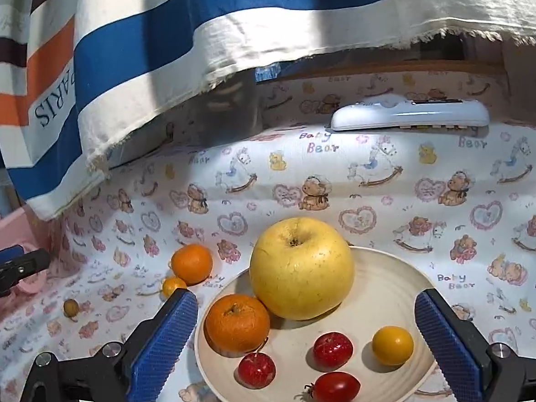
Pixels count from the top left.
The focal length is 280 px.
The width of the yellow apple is 82 mm.
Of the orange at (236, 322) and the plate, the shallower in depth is the orange.
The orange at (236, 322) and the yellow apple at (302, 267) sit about 64 mm from each other.
